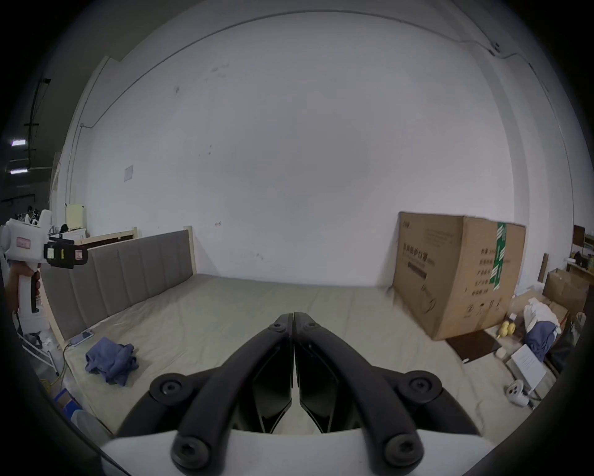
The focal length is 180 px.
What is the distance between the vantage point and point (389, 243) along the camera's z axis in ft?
3.474

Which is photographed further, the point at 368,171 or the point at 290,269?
the point at 290,269

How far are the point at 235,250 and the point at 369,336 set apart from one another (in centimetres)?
101.5

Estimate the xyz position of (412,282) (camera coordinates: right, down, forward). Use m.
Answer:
(0.614, 0.232, 0.792)

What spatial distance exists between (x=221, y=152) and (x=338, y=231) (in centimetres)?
101.0

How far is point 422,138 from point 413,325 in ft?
3.883

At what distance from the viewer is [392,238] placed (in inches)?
41.38

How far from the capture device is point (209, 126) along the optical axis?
110.3 cm

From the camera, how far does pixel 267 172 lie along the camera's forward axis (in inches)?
43.42

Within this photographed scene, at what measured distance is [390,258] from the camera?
1073 mm

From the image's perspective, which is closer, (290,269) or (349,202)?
(349,202)

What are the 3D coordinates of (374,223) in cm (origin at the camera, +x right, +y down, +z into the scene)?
(49.4, -9.8, 105.6)

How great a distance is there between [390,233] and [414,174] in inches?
17.41

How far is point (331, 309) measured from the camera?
82.8cm

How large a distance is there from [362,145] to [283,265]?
0.957 meters

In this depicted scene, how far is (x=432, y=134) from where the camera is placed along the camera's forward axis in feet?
2.868

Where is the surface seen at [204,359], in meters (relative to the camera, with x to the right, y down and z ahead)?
(-0.315, 0.411, 0.449)

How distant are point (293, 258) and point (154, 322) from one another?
907mm

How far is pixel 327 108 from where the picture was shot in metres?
0.975

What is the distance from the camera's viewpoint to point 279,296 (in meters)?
0.968
